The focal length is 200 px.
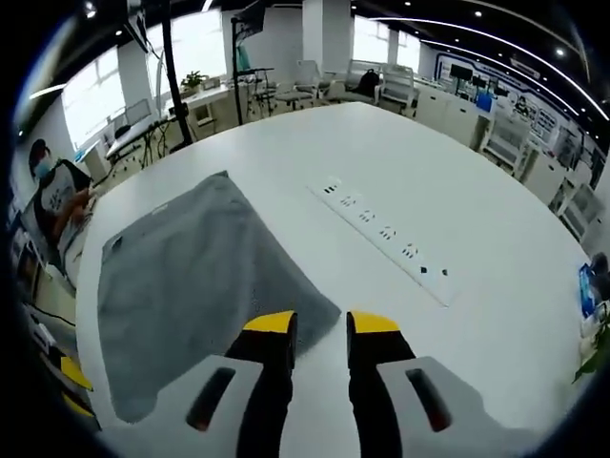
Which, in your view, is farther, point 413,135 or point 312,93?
point 312,93

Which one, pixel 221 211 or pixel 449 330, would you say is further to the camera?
pixel 221 211

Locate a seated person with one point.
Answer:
(52,205)

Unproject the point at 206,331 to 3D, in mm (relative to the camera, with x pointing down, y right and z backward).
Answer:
(122, -123, -178)

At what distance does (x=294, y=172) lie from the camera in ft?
1.278

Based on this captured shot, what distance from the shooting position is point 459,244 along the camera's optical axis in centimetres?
25.8

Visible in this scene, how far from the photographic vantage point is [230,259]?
249mm

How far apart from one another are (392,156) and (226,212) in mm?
380

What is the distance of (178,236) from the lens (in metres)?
0.276

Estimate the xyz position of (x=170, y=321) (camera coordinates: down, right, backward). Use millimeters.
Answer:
(122, -181, -180)

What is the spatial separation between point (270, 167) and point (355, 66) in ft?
8.850

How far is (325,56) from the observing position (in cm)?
304.0

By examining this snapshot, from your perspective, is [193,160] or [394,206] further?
[193,160]

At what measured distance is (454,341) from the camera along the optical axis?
0.162 m

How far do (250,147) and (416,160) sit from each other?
1.381 feet

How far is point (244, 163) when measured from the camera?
1.388 feet

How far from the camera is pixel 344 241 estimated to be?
10.59 inches

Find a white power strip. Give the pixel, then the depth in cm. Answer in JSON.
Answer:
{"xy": [381, 234], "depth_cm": 27.7}

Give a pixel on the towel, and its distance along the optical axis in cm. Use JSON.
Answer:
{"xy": [191, 277], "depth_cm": 22.7}

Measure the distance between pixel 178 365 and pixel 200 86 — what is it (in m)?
3.191
